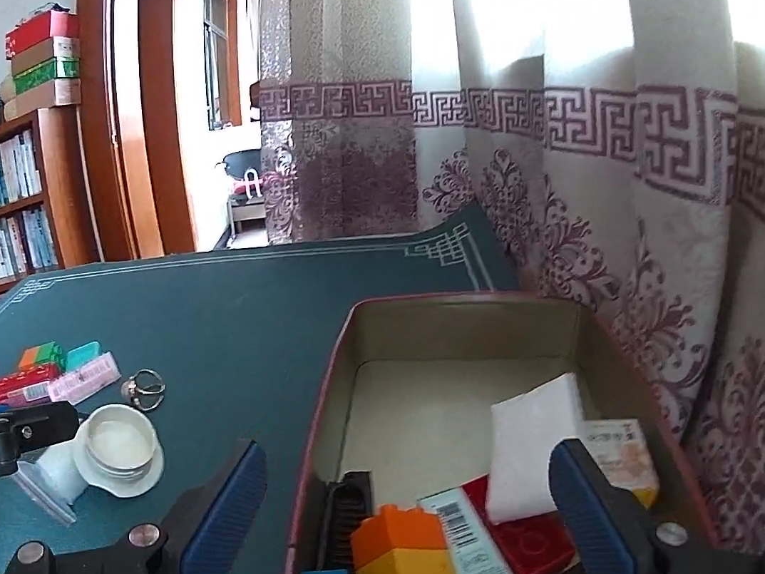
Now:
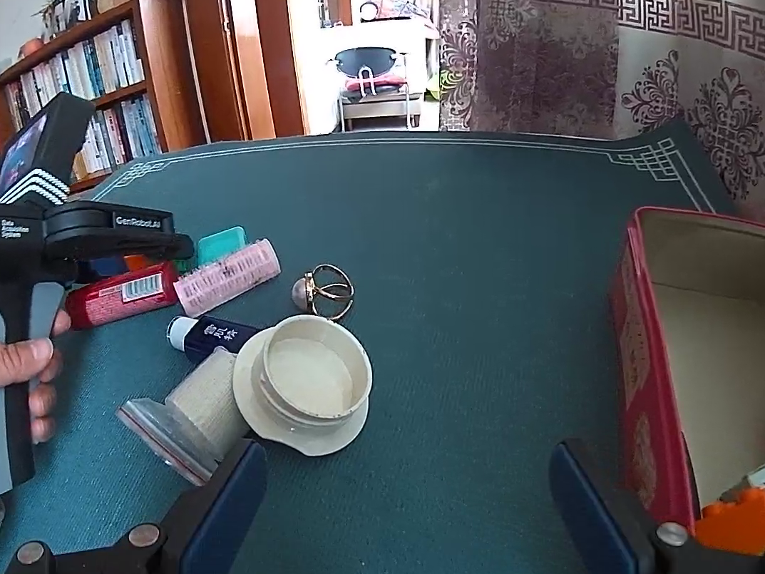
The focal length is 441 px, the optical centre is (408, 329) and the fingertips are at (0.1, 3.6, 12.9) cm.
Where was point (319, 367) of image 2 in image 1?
[123, 438]
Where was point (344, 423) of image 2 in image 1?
[139, 474]
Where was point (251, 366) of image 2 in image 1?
[83, 439]
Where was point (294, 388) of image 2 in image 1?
[106, 452]
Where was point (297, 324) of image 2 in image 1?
[108, 411]
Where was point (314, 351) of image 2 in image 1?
[121, 428]
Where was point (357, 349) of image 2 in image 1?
[147, 425]
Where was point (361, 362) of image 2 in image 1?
[149, 433]
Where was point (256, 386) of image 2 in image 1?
[85, 452]
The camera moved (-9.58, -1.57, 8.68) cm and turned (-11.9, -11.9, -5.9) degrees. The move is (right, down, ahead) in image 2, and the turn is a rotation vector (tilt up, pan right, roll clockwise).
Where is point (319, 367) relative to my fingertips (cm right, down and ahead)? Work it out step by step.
Same point in image 1: (123, 438)
Lens distortion: too large to triangulate
Depth by eye: about 19.1 cm
Right of the camera = (x - centre x) * depth / focal length = (319 - 408) * 19.1 / 441 = -3.9 cm
Down from the camera = (y - centre y) * depth / focal length = (367 - 329) * 19.1 / 441 = 1.6 cm
Offset = (right, down, depth) - fingertips = (-3.9, 1.6, 19.1) - (0.1, 3.6, 12.9) = (-4.0, -2.0, 6.2) cm
Would the fingertips close on that exact spot? no
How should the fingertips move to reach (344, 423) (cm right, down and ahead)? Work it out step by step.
Same point in image 1: (139, 474)
Lens distortion: too large to triangulate
Depth by eye: about 18.2 cm
Right of the camera = (x - centre x) * depth / focal length = (344 - 408) * 18.2 / 441 = -2.6 cm
Down from the camera = (y - centre y) * depth / focal length = (423 - 329) * 18.2 / 441 = 3.9 cm
Offset = (right, down, depth) - fingertips = (-2.6, 3.9, 18.2) - (0.1, 3.6, 12.9) = (-2.7, 0.3, 5.3) cm
Would the fingertips close on that exact spot? no
